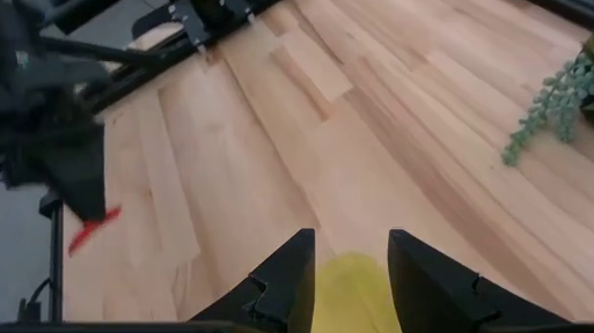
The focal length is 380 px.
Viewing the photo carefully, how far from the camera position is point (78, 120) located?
0.314 metres

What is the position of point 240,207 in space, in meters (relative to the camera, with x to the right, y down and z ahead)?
(-0.069, 0.051, 0.467)

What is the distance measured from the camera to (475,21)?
19.72 inches

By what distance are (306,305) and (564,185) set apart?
1.170 feet

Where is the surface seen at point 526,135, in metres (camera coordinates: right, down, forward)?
(0.236, -0.032, 0.372)

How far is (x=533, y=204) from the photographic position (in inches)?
13.25

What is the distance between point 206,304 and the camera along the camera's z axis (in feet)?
1.335

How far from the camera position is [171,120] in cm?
62.7

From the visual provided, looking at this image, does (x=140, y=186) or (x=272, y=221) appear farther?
(x=140, y=186)

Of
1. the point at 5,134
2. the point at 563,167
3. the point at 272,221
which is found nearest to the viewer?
the point at 5,134

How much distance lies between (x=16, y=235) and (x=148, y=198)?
24.9 centimetres

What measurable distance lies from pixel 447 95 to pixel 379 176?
13.6 centimetres

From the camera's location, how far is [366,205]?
403mm

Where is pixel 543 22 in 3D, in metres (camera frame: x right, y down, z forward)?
(0.310, -0.181, 0.455)

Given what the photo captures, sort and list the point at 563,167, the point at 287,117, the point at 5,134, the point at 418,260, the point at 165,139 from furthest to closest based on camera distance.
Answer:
the point at 165,139 > the point at 287,117 > the point at 563,167 > the point at 5,134 > the point at 418,260

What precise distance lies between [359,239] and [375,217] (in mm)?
29

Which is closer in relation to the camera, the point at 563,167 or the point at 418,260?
the point at 418,260

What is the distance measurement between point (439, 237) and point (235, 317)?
1.090ft

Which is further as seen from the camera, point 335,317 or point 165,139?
point 165,139

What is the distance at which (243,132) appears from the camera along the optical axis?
547 mm

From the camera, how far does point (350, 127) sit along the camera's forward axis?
1.559ft

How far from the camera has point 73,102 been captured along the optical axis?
303 millimetres

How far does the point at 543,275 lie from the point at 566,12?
341mm
